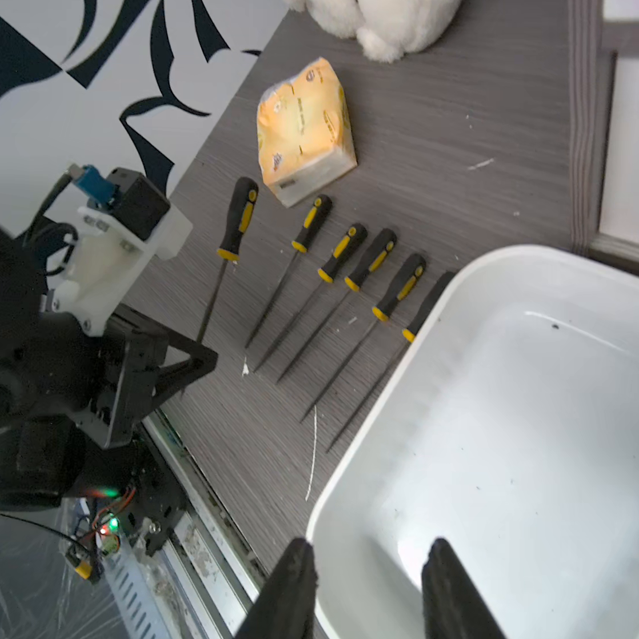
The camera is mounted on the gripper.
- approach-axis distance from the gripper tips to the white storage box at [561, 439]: 5.1 inches.
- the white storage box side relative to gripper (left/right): Right.
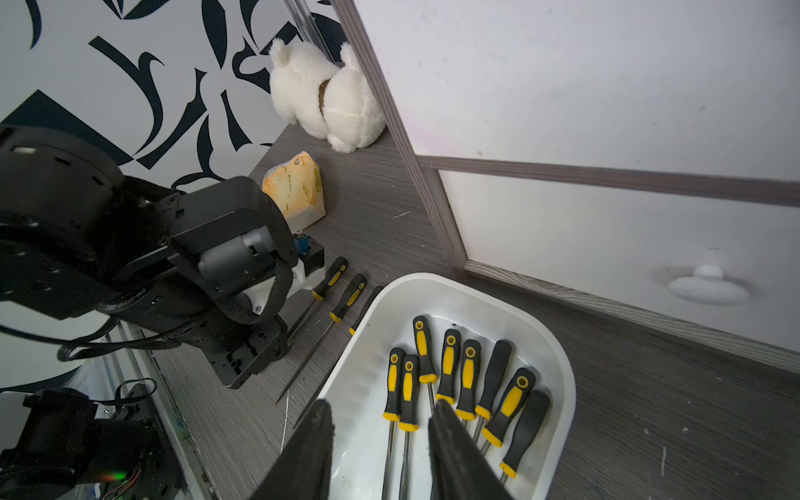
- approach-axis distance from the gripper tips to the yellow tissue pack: 15.8 inches.
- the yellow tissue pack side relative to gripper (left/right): Left.
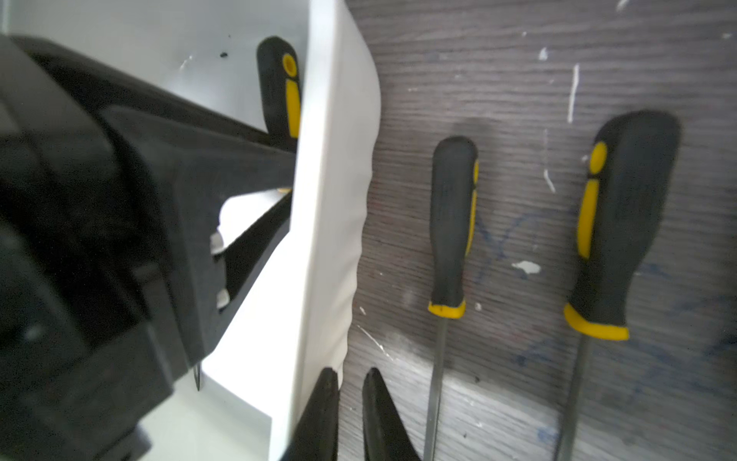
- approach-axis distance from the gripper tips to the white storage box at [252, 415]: 1.4 inches.
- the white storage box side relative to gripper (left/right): Left.
